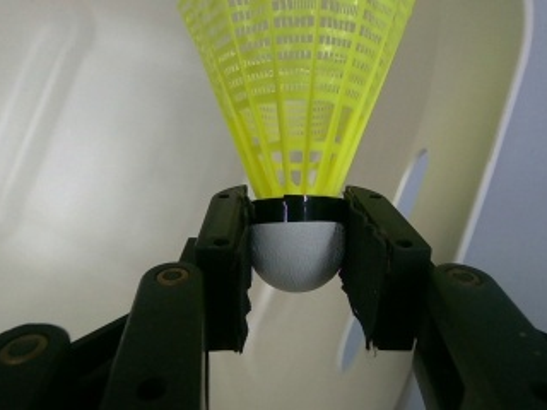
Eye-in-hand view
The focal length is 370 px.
From where this photo was taken, how far away is the spot at pixel <29, 111> (centimeters)? The spot at pixel <29, 111> sits about 24.3cm away.
dist the spot at pixel <436, 23> to the spot at pixel <123, 57> (centimeters)? Roughly 20.4cm.
Determine the distance from the spot at pixel <541, 94> to the spot at pixel <479, 163>. Measure in centimeters. Estimated: 5.7cm.
How far does the spot at pixel <479, 163> lie from the point of view of this shot (centimeters)? 23.2cm, roughly.
Tell me how far it is between the spot at pixel <69, 176> and the spot at pixel <29, 111>. Measure in centimeters. Roughly 5.3cm.
Quick one: depth of the spot at pixel <436, 23> (centimeters)? Roughly 23.6cm.
please estimate depth for the spot at pixel <69, 176>
Measure in centimeters. Looks like 24.2cm.
Checking: how far is the spot at pixel <123, 57> from my camera right now (centimeters)? It's roughly 24.3cm from the lens.
